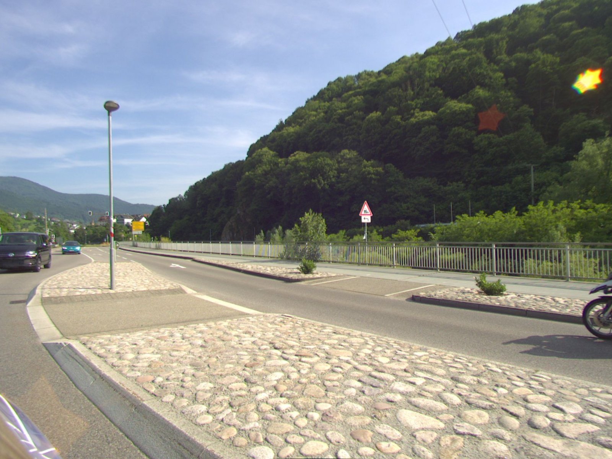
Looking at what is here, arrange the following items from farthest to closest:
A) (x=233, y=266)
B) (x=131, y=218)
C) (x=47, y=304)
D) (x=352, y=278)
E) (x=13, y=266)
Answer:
(x=131, y=218)
(x=233, y=266)
(x=13, y=266)
(x=352, y=278)
(x=47, y=304)

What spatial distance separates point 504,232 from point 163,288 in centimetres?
4800

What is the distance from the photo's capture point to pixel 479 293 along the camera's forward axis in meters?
10.4

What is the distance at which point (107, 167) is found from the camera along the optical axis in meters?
11.0

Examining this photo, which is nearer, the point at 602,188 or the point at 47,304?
the point at 47,304

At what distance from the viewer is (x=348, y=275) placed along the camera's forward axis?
16.2 m

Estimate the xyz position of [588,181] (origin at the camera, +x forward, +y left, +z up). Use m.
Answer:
(61.32, -46.51, 7.65)

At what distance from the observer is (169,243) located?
183ft

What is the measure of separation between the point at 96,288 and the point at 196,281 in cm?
455

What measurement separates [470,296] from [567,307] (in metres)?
2.09

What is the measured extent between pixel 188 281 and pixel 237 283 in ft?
6.75

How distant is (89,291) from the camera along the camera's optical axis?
10776mm

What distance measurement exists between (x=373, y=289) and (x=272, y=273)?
656 cm

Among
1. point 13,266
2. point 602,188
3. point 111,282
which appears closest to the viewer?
point 111,282

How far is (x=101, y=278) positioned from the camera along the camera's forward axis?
546 inches

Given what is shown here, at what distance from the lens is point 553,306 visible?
824 centimetres

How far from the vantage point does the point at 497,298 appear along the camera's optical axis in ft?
29.9

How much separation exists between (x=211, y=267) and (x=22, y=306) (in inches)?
617

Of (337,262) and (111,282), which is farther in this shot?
(337,262)

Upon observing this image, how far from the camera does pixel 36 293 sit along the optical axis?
10.1 m

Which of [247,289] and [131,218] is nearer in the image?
[247,289]

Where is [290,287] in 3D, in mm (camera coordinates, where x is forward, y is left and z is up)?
(13117, 515, -1943)

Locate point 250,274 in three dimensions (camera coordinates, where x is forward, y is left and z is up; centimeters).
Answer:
(1808, 259, -207)
